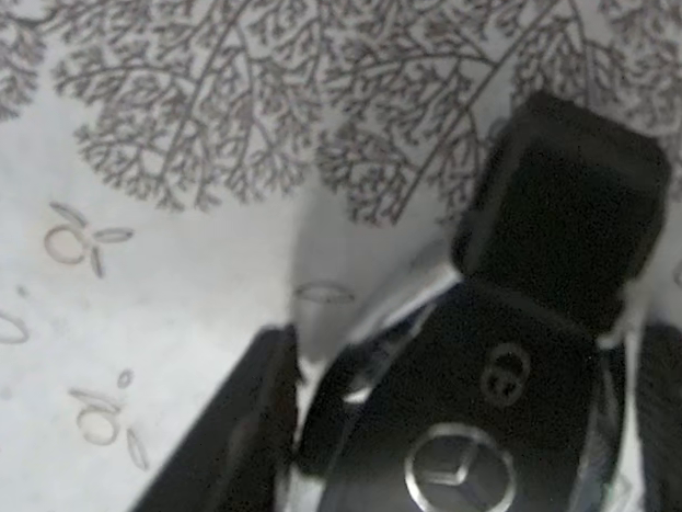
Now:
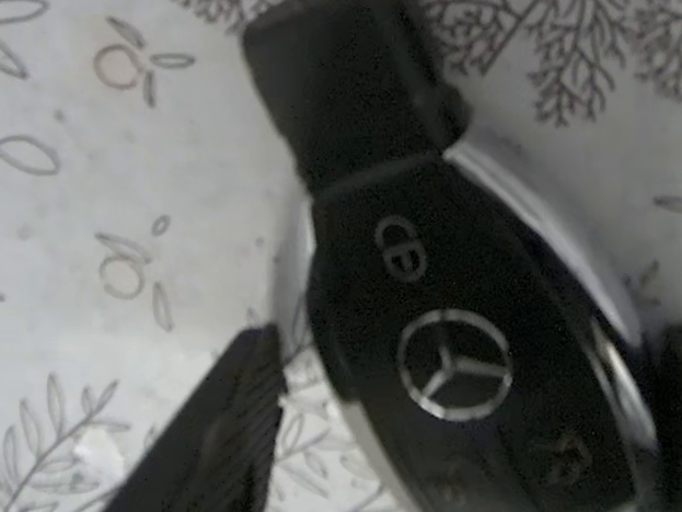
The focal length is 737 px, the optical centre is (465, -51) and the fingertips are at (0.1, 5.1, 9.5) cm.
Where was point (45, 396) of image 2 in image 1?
out of view
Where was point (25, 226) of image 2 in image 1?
[6, 388]
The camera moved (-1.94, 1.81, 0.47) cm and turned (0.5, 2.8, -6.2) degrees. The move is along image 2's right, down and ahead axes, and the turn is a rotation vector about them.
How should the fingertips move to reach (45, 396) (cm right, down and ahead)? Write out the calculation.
In image 1: out of view, so can't triangulate
Estimated depth ≈ 10.5 cm
Right of the camera ≈ -6.0 cm
Down from the camera ≈ 5.9 cm
From the fingertips = (right, down, depth) - fingertips = (-6.0, 5.9, 10.5) - (0.1, 5.1, 9.5) = (-6.1, 0.8, 1.0) cm
Between the fingers? no
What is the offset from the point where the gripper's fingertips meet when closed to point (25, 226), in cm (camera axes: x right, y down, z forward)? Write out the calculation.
In image 1: (6, 388)
Lens distortion: small, but non-square pixels can throw off triangulation
Estimated depth ≈ 9.8 cm
Right of the camera ≈ -5.9 cm
Down from the camera ≈ 3.4 cm
From the fingertips = (right, down, depth) - fingertips = (-5.9, 3.4, 9.8) - (0.1, 5.1, 9.5) = (-6.0, -1.7, 0.3) cm
Between the fingers? no
